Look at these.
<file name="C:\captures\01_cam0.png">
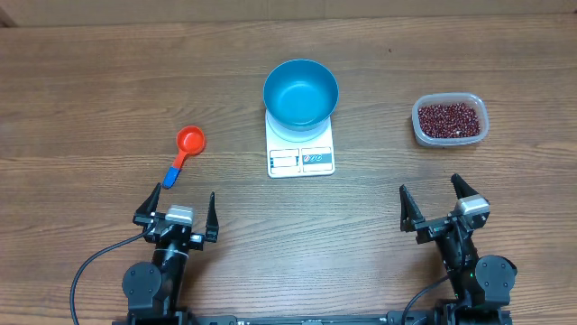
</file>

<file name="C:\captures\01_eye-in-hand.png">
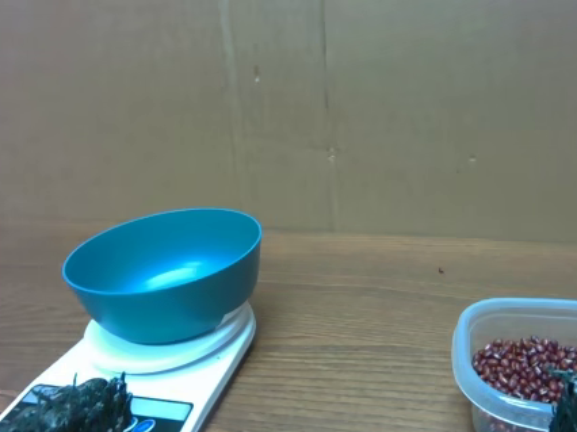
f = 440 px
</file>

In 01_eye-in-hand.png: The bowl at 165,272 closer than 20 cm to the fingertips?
No
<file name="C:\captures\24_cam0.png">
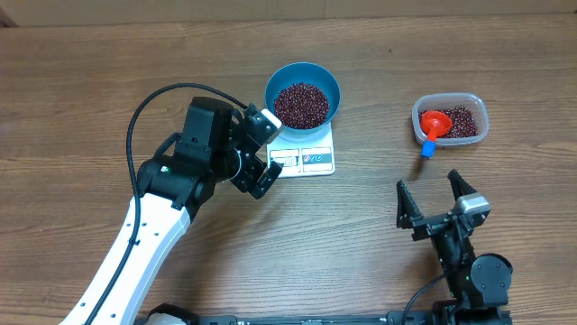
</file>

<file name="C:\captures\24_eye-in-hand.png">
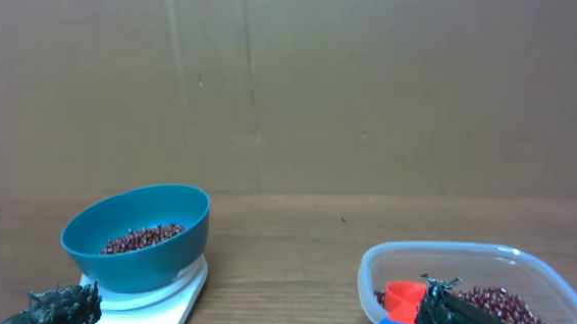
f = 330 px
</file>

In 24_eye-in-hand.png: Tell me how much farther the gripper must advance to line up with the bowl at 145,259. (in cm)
About 18.8 cm along the axis.
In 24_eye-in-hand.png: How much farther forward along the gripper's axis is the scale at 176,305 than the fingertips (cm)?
The scale at 176,305: 19.5 cm.
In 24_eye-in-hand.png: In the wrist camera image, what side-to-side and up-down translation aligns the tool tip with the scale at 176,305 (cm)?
I'd say 9.1 cm to the left and 19.7 cm down.
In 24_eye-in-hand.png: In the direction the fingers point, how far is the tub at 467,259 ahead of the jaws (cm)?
It's 18.9 cm.
